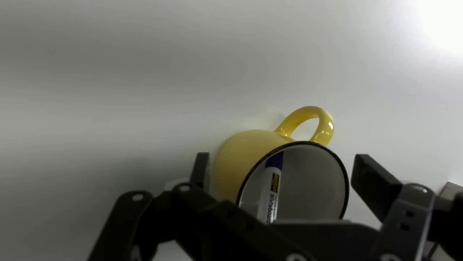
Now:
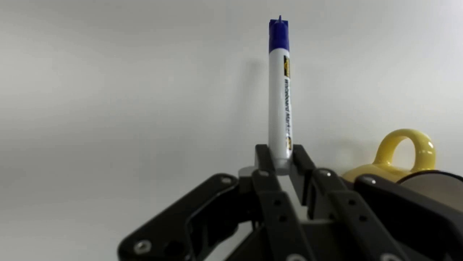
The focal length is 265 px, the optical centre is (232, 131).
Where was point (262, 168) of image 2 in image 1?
on the gripper
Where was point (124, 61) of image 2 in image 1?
out of view
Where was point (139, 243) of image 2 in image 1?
on the gripper
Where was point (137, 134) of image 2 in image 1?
out of view
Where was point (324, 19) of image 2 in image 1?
out of view
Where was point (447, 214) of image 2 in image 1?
on the gripper
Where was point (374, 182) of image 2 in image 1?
on the gripper
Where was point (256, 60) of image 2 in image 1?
out of view
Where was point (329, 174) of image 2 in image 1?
on the gripper
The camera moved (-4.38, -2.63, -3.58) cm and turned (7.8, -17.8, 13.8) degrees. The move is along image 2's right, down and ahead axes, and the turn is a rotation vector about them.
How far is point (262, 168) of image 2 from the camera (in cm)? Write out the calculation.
Match in image 1: it moves with the camera, so can't triangulate
Depth by eye ≈ 13.5 cm
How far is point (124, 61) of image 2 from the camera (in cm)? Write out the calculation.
Match in image 1: out of view, so can't triangulate
Depth by eye ≈ 27.0 cm
